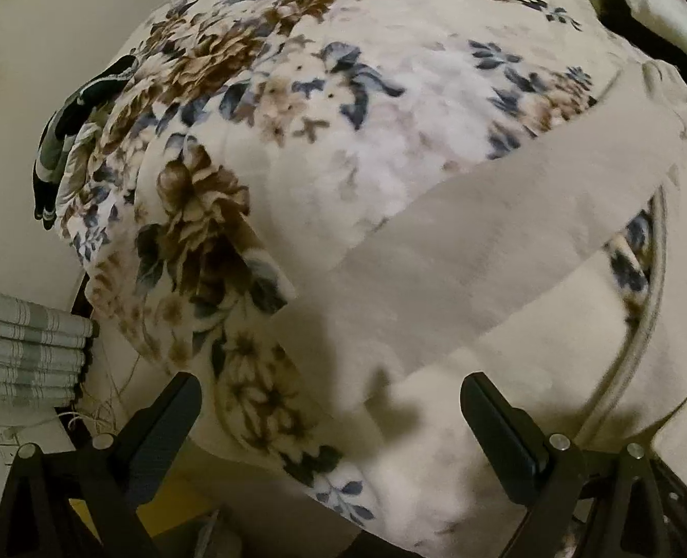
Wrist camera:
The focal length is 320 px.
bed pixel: (328,102)
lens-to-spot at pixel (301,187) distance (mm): 222
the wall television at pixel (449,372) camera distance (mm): wall television not visible
